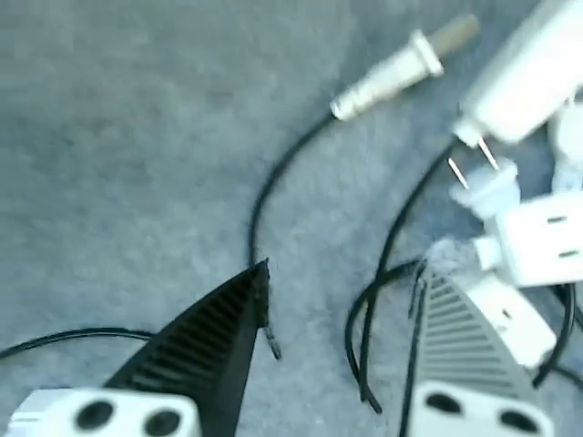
Input: What distance is point (69, 353) from the camera at in cm?
Output: 21.3 centimetres
Input: Where along the depth axis is the two-prong plug located at (496, 187), counting from the camera in cm?
Output: 15.7 centimetres
Input: Say whether point (195, 27) sits closer to the lens than point (384, 272) does. Write 1 for yes and 0 for no.
Output: 1
Input: Is point (201, 127) less than 30 centimetres out from the lens? Write 1 for yes and 0 for no.
Output: 1
Input: For this image, is the camera closer to point (27, 281) or not, when compared with point (525, 394)? Write 1 for yes and 0 for no.
Output: 0
Input: How far does point (450, 180) lie from the point of view of this shot in cm?
Output: 16.9 centimetres
Input: Distance of the two-prong plug located at (496, 187) relative to point (384, 272) in cm?
Output: 5.7 centimetres
Input: Point (450, 180) and point (27, 281): distance in cm?
Output: 20.0 centimetres
